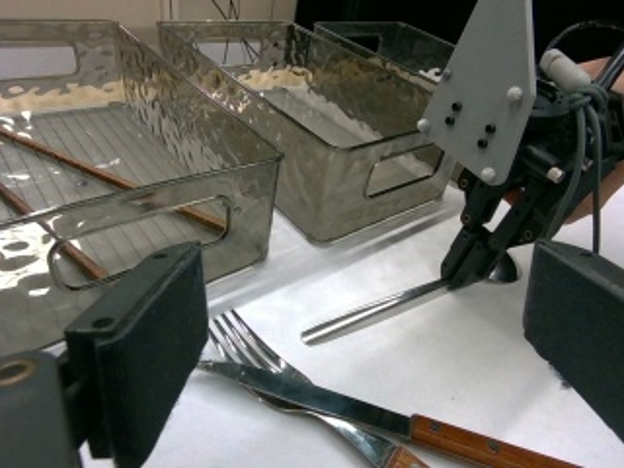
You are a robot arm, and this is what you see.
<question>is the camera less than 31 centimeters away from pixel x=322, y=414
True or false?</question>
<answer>true</answer>
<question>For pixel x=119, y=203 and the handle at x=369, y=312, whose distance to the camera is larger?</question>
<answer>the handle at x=369, y=312</answer>
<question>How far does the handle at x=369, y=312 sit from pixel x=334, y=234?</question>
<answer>My estimate is 6.7 centimeters.</answer>
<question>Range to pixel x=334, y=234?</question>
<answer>The camera is 29.7 centimeters from pixel x=334, y=234.</answer>
